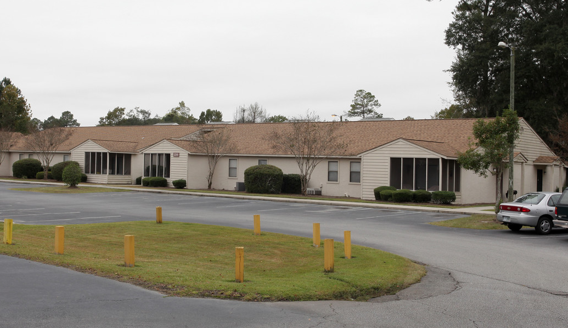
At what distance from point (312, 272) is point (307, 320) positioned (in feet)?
11.4

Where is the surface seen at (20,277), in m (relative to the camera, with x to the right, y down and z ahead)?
(-4.60, 1.98, 9.99)

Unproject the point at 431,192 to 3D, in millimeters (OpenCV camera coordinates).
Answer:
(8426, 1645, 32583)

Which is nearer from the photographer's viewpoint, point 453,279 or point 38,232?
point 453,279

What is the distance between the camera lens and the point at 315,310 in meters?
8.66

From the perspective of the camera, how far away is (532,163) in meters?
36.5

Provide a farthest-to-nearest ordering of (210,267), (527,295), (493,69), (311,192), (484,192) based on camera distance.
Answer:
1. (493,69)
2. (311,192)
3. (484,192)
4. (210,267)
5. (527,295)

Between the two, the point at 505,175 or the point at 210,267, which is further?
the point at 505,175

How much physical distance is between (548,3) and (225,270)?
45.3 metres

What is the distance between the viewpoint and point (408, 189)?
3437 centimetres

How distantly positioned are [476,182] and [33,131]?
38.8 meters

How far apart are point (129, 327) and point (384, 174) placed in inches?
1157

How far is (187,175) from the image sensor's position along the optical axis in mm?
44248

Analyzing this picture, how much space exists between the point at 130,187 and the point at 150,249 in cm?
3015

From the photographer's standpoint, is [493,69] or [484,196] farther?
[493,69]

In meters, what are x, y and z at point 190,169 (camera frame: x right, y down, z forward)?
(-7.31, 0.41, 44.53)

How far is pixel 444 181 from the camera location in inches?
1343

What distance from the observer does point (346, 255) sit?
13.2m

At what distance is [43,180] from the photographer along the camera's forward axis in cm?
5129

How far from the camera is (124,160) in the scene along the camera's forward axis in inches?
1975

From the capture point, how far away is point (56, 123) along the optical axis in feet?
229

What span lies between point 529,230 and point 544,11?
111 feet

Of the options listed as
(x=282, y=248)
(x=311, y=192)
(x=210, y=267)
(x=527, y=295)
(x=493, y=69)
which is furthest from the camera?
(x=493, y=69)
